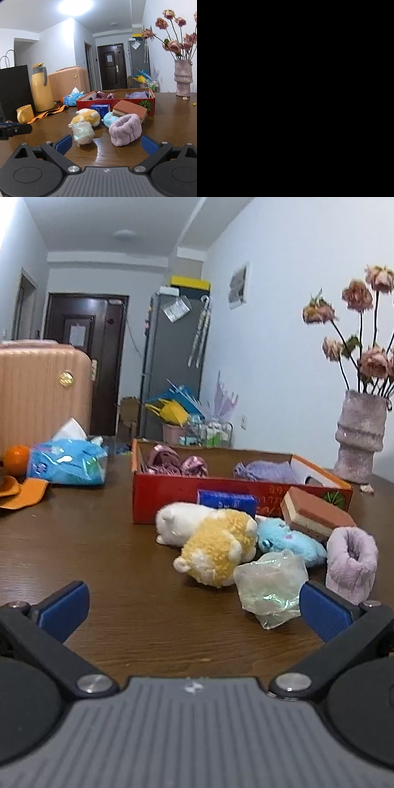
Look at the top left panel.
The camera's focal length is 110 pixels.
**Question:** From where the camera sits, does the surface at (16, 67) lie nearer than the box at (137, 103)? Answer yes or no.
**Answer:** no

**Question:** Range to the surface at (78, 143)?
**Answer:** 261 millimeters

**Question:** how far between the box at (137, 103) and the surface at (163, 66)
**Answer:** 1659 millimeters

